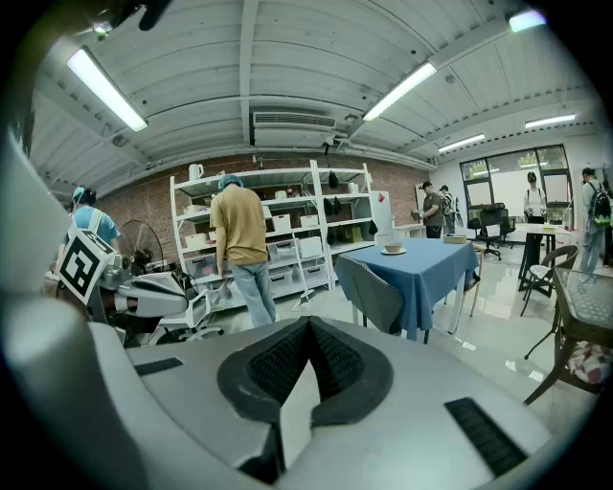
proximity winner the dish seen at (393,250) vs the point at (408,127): the dish seen at (393,250)
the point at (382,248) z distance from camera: 1.01 meters
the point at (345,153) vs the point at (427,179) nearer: the point at (345,153)
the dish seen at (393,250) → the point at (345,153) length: 2.87 meters
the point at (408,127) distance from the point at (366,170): 1.71 meters
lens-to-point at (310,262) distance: 2.12 meters
